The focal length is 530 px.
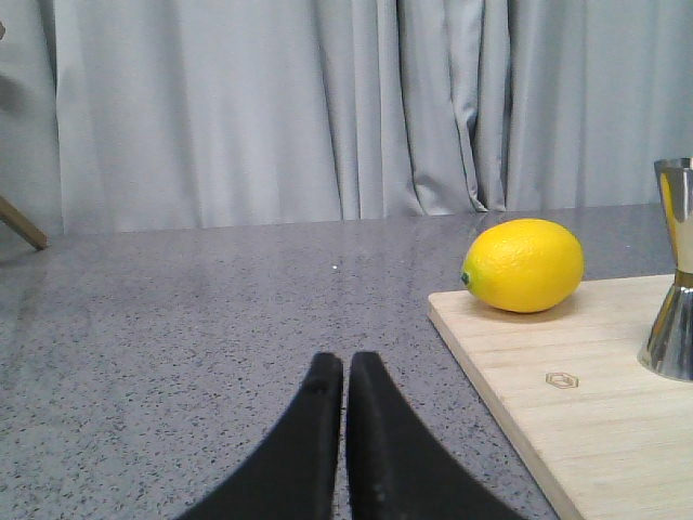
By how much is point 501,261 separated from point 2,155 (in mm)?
643

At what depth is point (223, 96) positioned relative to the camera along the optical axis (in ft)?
2.350

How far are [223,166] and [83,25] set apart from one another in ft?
0.757

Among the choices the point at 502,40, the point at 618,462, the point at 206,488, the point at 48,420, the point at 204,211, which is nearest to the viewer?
the point at 618,462

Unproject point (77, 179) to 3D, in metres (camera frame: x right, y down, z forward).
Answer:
(-0.350, -0.076, 0.699)

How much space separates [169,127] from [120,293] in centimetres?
27.5

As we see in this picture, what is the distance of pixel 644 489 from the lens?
0.709 ft

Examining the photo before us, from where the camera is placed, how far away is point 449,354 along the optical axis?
363 mm

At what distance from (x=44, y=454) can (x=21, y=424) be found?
0.041 meters

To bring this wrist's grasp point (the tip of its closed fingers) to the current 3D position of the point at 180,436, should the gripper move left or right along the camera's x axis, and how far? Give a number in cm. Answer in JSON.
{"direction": "left", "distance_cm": 9.0}

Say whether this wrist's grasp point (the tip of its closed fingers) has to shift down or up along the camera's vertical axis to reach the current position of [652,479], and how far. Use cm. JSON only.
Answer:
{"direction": "down", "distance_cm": 6.6}

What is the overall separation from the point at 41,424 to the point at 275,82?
494 millimetres

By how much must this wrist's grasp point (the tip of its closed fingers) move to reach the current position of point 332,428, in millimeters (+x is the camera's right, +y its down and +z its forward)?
(-2, -3, -31)

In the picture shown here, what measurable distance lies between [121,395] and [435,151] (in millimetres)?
515

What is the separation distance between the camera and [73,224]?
71.9 centimetres

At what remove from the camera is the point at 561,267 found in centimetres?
35.4

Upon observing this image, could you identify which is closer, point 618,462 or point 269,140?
point 618,462

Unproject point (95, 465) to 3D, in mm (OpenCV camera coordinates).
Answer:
(-127, 115, 272)

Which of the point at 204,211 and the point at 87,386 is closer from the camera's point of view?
the point at 87,386

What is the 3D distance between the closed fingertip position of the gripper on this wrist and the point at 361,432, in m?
0.027

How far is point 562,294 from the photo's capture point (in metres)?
0.361

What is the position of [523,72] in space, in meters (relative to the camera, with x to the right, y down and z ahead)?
(0.231, -0.217, 0.704)

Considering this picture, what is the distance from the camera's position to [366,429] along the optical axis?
8.5 centimetres

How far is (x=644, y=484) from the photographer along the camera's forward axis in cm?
21.9

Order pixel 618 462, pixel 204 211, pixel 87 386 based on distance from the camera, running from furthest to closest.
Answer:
pixel 204 211 > pixel 87 386 > pixel 618 462

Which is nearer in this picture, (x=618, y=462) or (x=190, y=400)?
(x=618, y=462)

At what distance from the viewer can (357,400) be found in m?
0.095
